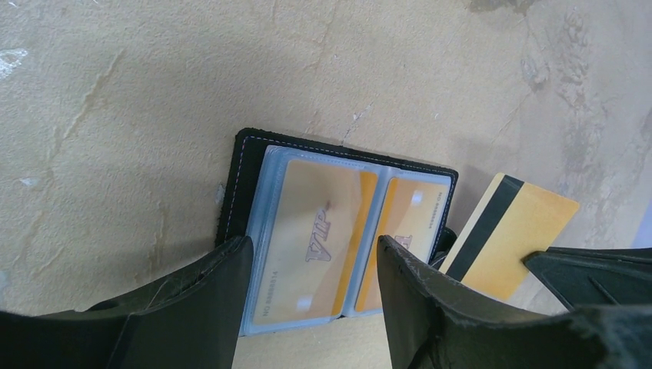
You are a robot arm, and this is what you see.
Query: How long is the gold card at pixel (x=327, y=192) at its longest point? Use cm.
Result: Estimated 8.7 cm.
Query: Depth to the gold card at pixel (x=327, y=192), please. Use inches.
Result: 6.6 in, roughly.
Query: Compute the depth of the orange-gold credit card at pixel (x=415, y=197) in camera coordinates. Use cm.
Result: Around 20.2 cm.
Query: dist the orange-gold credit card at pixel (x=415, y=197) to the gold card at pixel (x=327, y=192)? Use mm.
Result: Approximately 64 mm.
